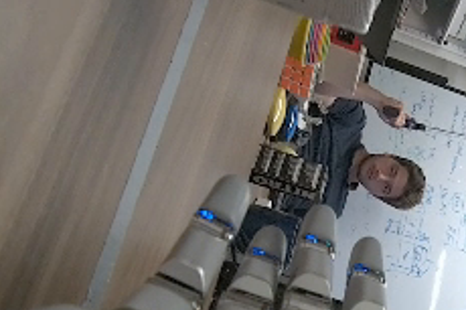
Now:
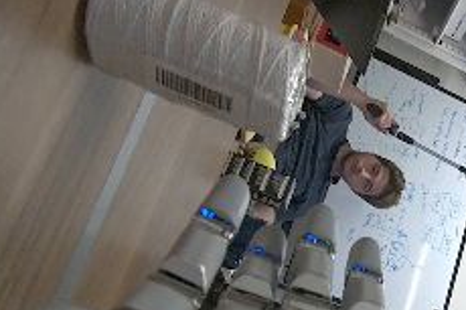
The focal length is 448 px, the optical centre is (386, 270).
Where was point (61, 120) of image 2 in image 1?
[99, 13]
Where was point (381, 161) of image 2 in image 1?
[399, 161]
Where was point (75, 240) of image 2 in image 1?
[119, 189]
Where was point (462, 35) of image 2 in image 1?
out of view
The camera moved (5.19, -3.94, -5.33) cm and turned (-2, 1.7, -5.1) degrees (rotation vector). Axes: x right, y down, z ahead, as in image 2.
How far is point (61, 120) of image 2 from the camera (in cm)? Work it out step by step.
In image 1: (99, 13)
Lens distortion: small, but non-square pixels can throw off triangulation
Depth by eye ≈ 22.0 cm
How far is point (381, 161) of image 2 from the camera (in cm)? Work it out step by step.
In image 1: (399, 161)
Lens distortion: small, but non-square pixels can throw off triangulation
Depth by eye ≈ 165.3 cm
